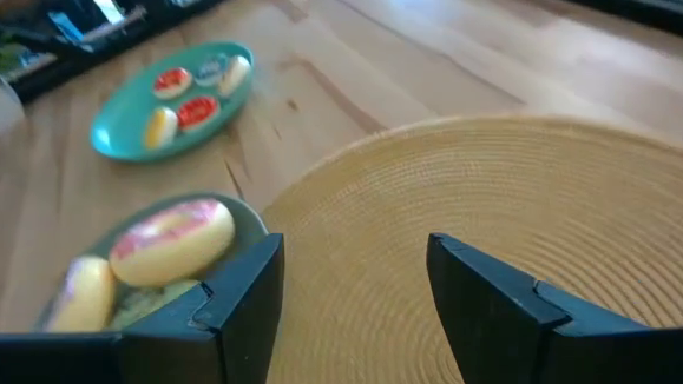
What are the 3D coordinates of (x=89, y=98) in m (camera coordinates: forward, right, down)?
(0.533, -0.362, -0.134)

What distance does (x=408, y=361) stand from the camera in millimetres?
203

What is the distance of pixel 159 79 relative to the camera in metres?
0.458

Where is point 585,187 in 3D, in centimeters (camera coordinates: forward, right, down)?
(23.9, 14.9, -0.3)

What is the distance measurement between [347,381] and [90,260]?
0.571ft

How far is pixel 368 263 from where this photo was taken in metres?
0.246

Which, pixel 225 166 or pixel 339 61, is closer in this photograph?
pixel 225 166

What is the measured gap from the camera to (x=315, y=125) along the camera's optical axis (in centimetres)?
35.4

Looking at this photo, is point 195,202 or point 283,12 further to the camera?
point 283,12

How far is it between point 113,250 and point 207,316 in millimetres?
215

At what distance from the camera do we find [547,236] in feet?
0.743

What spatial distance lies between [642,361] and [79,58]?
74.0 cm

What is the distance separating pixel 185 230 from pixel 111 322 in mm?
68

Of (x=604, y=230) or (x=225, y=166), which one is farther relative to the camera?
(x=225, y=166)

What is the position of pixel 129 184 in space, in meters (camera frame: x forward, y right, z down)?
(0.374, -0.212, -0.008)

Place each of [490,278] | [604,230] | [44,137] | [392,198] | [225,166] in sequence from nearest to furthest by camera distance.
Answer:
[490,278] < [604,230] < [392,198] < [225,166] < [44,137]

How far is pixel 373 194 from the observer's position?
0.919ft

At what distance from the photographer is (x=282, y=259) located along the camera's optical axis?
103 mm

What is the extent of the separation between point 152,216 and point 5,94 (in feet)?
1.471

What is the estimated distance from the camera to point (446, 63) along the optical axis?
1.185 ft

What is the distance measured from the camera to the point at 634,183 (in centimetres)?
23.3

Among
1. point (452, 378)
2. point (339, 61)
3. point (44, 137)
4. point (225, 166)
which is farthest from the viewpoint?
point (44, 137)

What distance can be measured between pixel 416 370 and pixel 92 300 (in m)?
0.187
